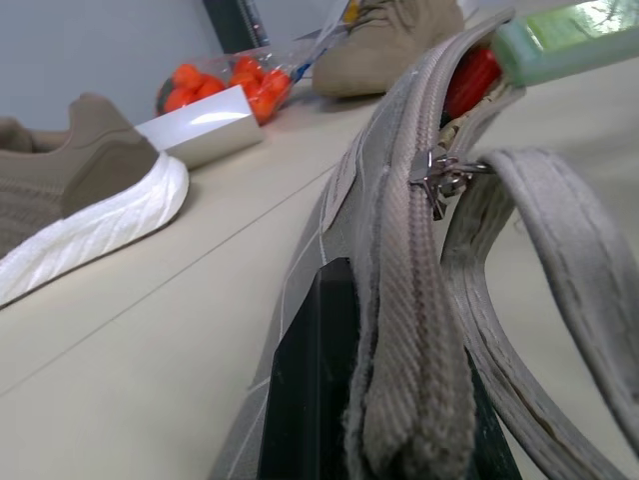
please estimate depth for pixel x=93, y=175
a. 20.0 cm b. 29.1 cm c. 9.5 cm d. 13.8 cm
b.
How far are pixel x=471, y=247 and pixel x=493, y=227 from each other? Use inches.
0.3 in
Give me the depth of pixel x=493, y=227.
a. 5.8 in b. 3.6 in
b.
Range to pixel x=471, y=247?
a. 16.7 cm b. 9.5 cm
b.
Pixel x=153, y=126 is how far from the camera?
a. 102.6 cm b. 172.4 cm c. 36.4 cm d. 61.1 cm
c.
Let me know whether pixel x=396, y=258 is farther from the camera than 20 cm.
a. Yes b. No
b.
